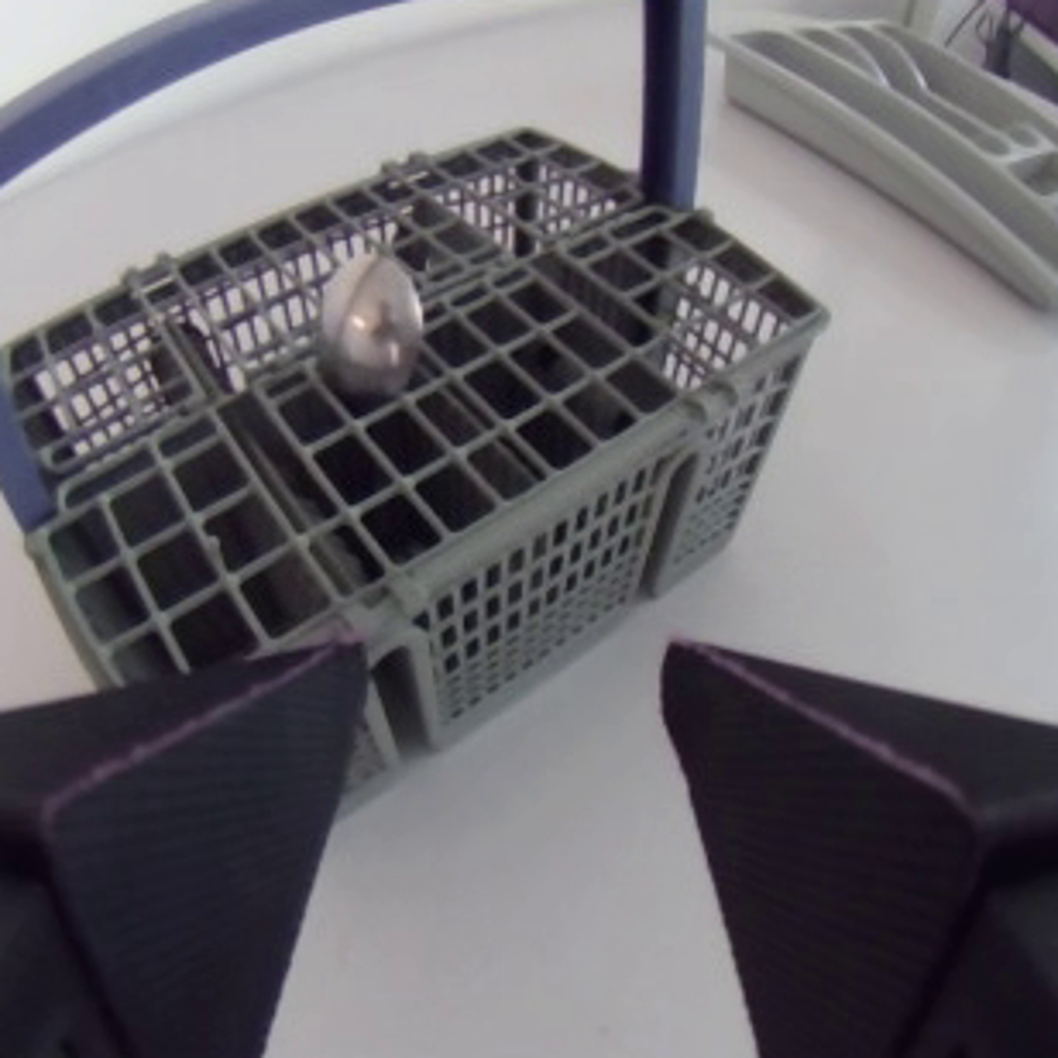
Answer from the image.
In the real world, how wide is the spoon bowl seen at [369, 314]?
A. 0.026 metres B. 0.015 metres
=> A
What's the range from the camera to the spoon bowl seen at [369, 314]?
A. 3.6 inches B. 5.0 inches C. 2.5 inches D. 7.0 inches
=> D
